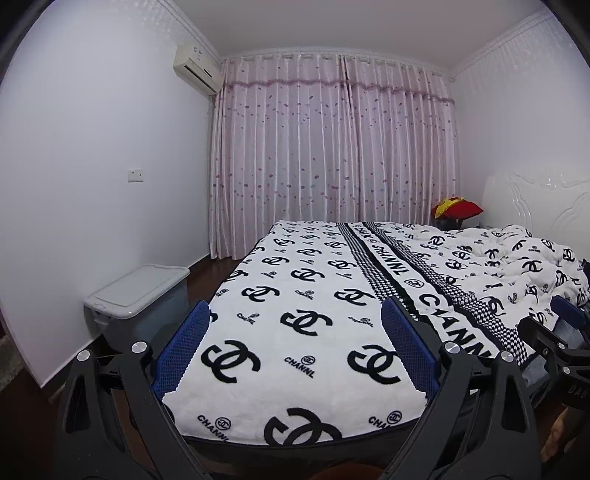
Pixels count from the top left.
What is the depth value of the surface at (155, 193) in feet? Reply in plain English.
The surface at (155, 193) appears at a camera distance of 5.1 ft.
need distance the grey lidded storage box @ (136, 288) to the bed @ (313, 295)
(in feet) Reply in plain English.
The real-world distance between the grey lidded storage box @ (136, 288) and the bed @ (313, 295) is approximately 3.4 ft.
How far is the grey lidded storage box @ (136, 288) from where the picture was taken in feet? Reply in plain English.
Along the camera's viewing axis, the grey lidded storage box @ (136, 288) is 3.4 ft out.
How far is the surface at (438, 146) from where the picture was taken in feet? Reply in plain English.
From where the picture was taken, the surface at (438, 146) is about 7.3 ft away.
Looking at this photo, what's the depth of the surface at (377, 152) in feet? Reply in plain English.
The surface at (377, 152) lies at roughly 7.6 ft from the camera.
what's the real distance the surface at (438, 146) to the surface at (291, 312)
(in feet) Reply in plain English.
Measured point to point, the surface at (438, 146) and the surface at (291, 312) are 9.1 ft apart.
